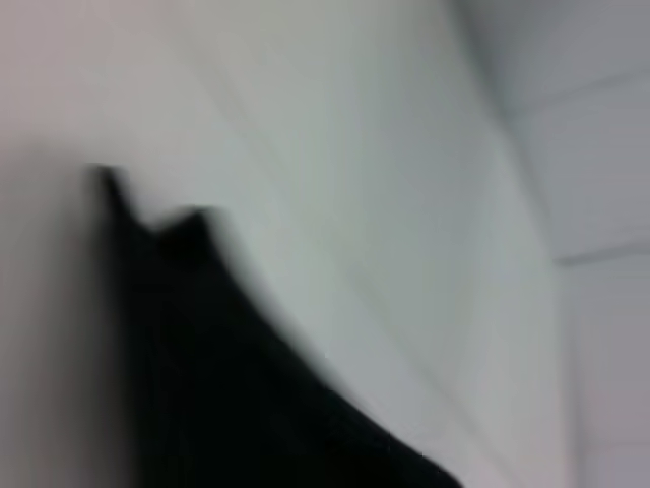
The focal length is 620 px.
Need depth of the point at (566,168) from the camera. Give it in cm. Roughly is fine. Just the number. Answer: 99
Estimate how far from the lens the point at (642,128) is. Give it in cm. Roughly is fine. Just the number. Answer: 92
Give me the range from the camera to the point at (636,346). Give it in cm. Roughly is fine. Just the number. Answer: 100
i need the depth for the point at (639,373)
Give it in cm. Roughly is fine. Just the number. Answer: 98
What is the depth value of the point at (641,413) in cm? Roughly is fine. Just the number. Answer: 95
